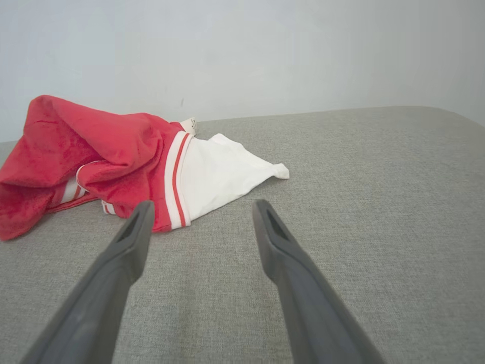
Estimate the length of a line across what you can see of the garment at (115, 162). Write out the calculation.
Physical span ≈ 25.5 cm
Endpoints: (1, 168), (256, 156)
Span in the image = √((256 − 1)² + (168 − 156)²) = 255 px
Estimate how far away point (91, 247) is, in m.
0.217
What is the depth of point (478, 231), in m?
0.183
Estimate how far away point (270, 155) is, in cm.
29.6
